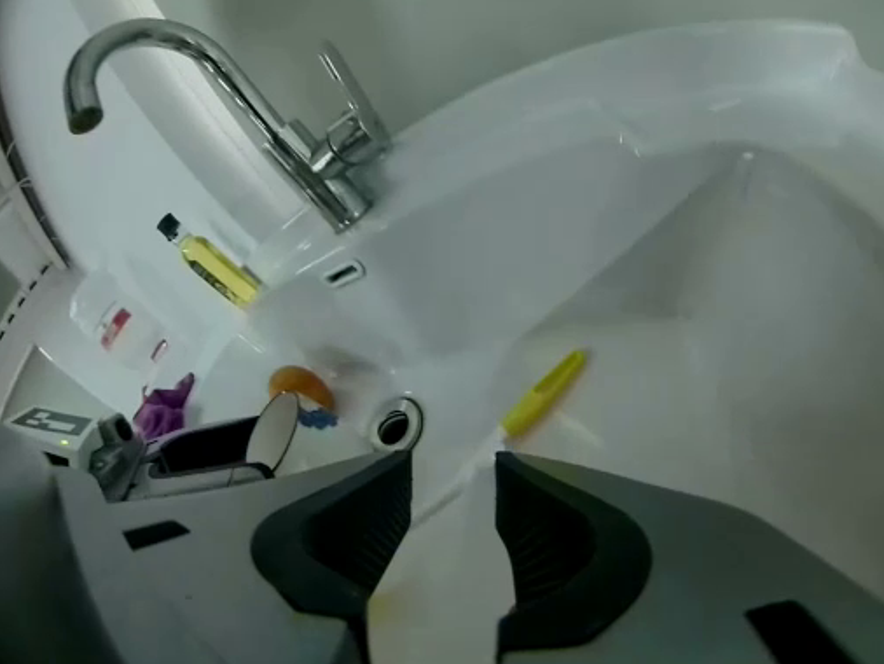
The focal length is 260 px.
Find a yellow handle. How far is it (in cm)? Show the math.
Pixel: (540, 399)
Edges: (507, 432), (586, 353)
Apparent size = √((586 - 507)² + (432 - 353)²) = 112 px
True size ≈ 8.1 cm
Distance = focal length × true size / apparent size = 260 × 8.1 / 112 = 18.8 cm
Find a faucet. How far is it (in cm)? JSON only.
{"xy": [318, 166], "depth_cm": 18.4}
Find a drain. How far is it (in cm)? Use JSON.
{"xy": [397, 427], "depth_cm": 23.2}
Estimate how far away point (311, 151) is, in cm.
17.7
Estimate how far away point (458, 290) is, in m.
0.19
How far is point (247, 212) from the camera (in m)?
0.33
